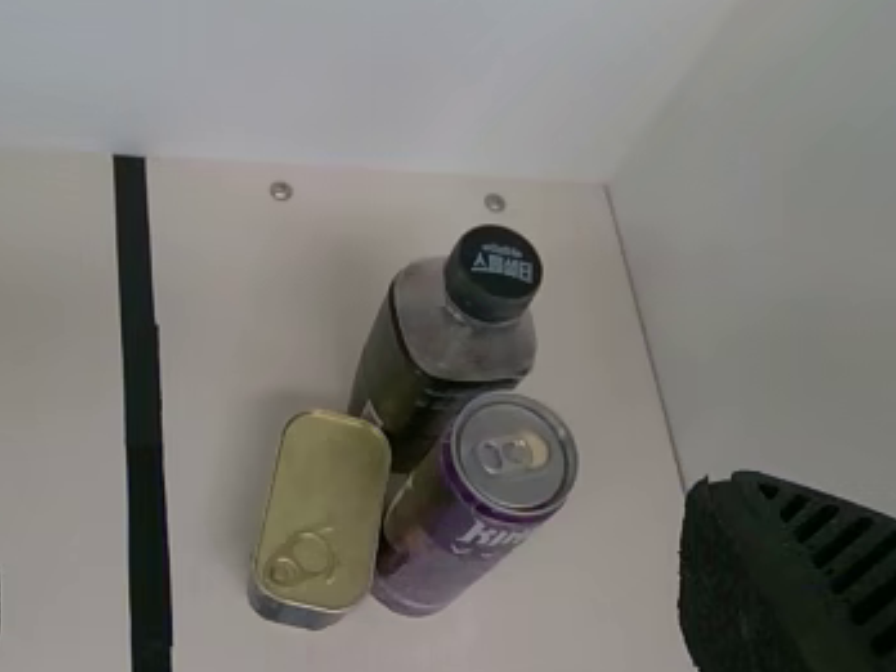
**Grasp planning: width of the can @ x=498, y=472, in cm? Roughly is fine.**
My estimate is 5 centimetres.

**Where along the depth axis is the can @ x=498, y=472, counting from the camera, in cm? Roughly is fine.**
40 centimetres.

